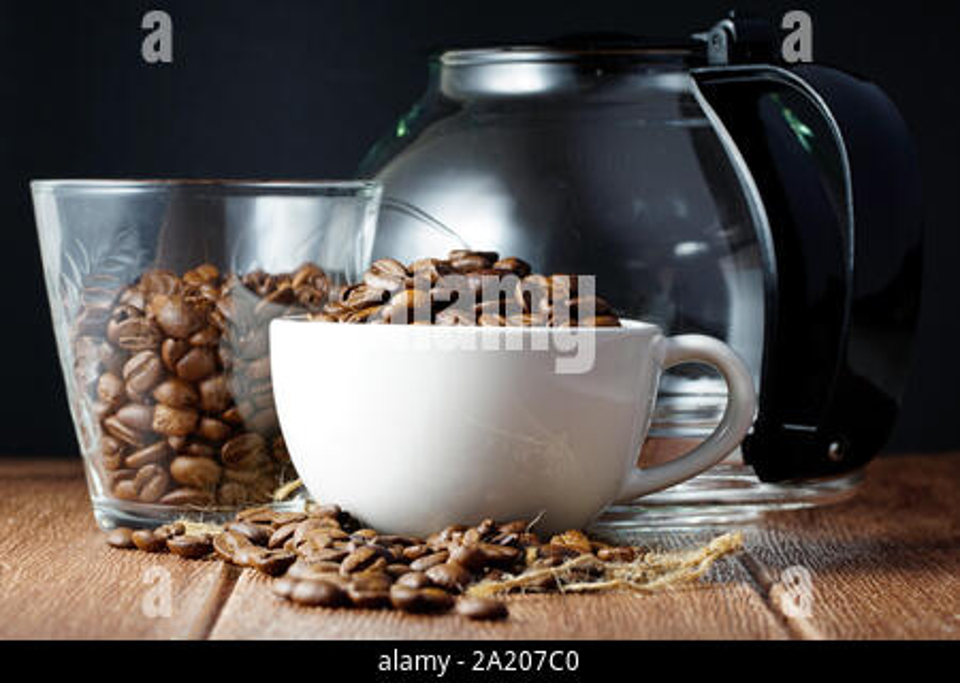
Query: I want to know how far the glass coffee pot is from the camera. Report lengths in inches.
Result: 20.2
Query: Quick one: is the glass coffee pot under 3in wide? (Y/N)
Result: N.
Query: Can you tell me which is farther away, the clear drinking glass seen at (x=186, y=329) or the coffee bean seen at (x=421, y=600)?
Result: clear drinking glass
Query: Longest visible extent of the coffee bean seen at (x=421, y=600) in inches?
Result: 0.5
